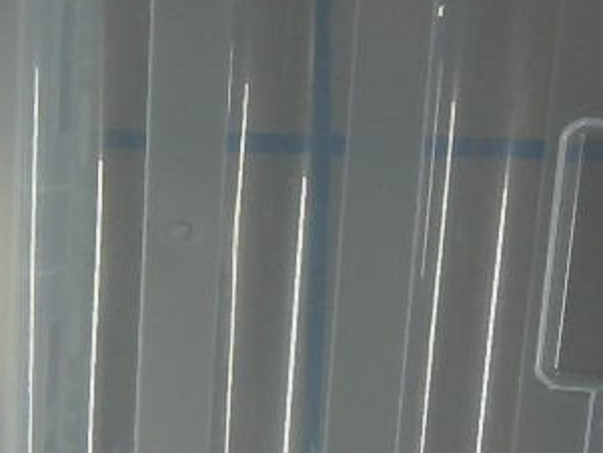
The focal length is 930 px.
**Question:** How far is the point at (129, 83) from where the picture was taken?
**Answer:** approximately 46.7 centimeters

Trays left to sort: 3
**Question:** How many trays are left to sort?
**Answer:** 3 trays.

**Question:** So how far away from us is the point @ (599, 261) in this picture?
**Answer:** approximately 47.6 centimeters

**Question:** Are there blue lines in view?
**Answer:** Yes, blue lines cross behind the clear plastic.

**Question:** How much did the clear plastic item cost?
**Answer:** Can't tell from the photo.

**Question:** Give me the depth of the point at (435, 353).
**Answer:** approximately 48.5 centimeters

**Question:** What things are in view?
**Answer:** Clear ridged plastic, blue lines, a grey surface.

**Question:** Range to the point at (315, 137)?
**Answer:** approximately 46.9 centimeters

